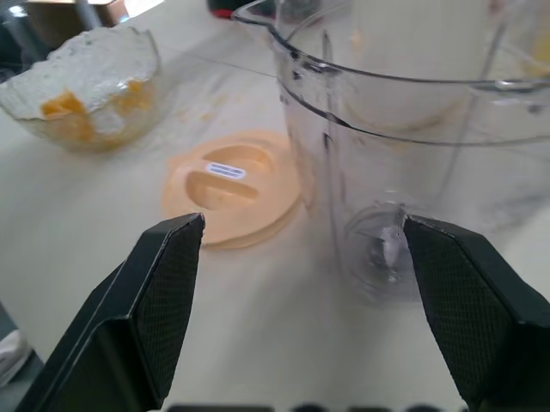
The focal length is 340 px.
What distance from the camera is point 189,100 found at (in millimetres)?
444

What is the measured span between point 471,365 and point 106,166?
0.386 metres

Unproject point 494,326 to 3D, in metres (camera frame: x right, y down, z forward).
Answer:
(0.040, 0.021, 0.061)

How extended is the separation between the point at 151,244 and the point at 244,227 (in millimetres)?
200

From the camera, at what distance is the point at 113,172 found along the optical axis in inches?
14.39

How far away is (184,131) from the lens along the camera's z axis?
396 millimetres

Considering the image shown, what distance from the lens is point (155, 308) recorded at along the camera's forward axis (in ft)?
0.212

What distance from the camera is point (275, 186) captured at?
11.69 inches

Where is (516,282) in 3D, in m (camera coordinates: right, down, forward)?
(0.045, 0.014, 0.063)

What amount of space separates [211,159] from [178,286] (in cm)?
25.9

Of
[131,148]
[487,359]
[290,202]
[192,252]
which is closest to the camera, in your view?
[487,359]

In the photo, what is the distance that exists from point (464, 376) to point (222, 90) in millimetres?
439

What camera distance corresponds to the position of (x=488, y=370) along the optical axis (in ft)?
0.206

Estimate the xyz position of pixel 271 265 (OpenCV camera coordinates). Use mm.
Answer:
(-1, 43, 253)

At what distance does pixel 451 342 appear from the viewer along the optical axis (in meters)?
0.074

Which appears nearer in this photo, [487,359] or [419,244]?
[487,359]

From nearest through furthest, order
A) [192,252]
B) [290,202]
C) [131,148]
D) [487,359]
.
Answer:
[487,359] < [192,252] < [290,202] < [131,148]

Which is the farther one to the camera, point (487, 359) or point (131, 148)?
point (131, 148)

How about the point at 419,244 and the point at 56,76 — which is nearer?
the point at 419,244

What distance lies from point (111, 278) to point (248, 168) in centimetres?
26.6

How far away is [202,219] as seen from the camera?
0.101 meters

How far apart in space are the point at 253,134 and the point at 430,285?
0.294 metres

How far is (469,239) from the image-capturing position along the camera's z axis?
0.074 m
